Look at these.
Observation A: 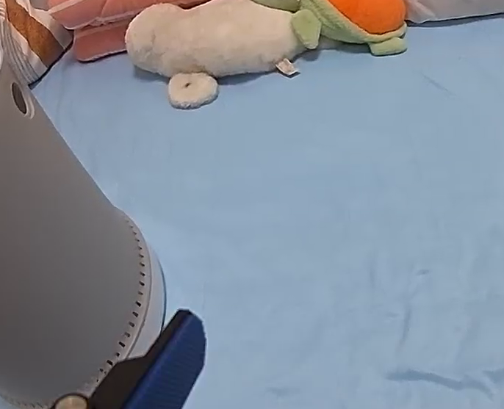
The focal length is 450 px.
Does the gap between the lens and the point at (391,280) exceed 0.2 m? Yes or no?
yes
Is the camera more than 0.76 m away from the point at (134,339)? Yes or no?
no
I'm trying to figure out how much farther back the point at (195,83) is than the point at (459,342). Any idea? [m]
around 0.279 m
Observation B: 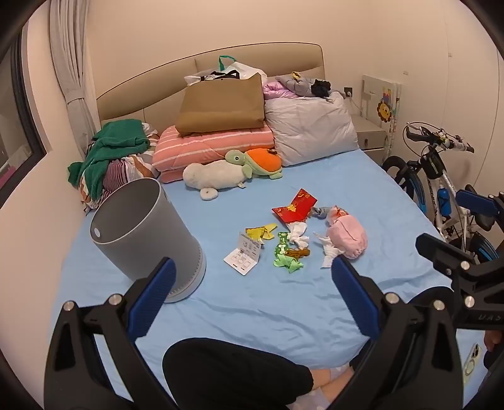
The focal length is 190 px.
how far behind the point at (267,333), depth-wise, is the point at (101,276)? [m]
around 0.158 m
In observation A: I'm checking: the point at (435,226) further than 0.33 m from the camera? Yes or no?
yes
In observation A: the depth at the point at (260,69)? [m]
around 0.648 m
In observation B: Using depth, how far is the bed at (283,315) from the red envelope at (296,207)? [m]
around 0.386 m
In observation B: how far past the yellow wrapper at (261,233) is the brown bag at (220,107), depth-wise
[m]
around 0.194 m
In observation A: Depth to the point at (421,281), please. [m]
around 0.409 m
